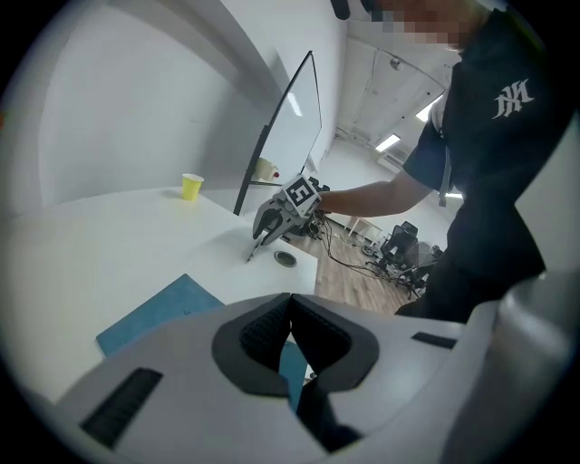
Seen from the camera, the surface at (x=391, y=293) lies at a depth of 2.21 m.
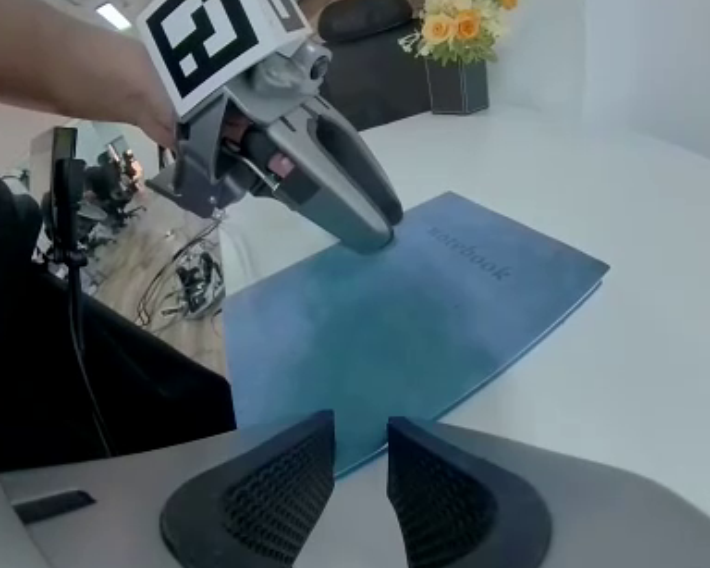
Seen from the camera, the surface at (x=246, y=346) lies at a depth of 0.17 m.
